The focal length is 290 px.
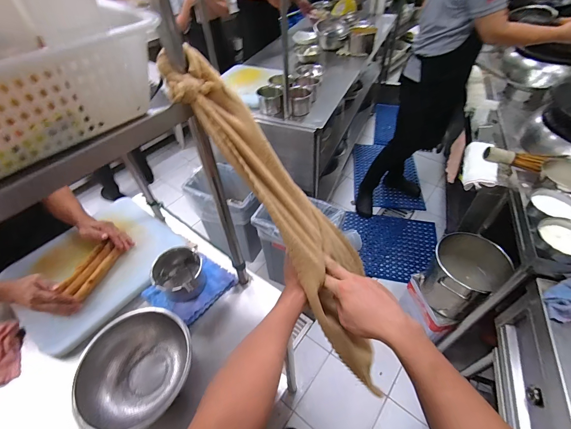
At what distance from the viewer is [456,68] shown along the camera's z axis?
4.641ft

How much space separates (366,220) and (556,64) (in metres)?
1.335

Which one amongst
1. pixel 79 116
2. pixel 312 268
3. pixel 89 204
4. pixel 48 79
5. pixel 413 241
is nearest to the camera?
pixel 48 79

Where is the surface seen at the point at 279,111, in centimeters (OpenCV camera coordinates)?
(-3.0, -47.3, 133.0)

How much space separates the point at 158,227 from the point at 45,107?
0.674 meters

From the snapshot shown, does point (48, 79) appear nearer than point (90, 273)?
Yes

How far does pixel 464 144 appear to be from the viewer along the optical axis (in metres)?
1.261

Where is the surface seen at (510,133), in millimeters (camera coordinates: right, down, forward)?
(1024, -366, 1307)

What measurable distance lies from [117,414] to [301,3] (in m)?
2.380

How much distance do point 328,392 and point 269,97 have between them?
1.361 m

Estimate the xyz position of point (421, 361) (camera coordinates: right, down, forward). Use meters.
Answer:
(0.170, 0.183, 0.360)

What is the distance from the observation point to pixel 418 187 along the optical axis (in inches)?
85.14

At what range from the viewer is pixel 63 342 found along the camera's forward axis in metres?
0.661

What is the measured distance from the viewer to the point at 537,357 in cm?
73.5

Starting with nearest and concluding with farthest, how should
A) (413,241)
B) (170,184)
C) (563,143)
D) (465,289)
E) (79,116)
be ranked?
(79,116), (465,289), (563,143), (413,241), (170,184)

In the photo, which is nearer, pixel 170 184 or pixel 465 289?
pixel 465 289

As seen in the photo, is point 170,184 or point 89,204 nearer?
point 89,204

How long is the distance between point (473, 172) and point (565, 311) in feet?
1.788

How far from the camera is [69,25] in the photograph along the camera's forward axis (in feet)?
0.901

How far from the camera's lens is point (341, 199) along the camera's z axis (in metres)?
2.226

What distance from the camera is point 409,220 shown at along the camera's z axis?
2003 millimetres

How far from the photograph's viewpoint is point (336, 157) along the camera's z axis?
215.4cm

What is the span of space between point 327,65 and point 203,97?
1.797m
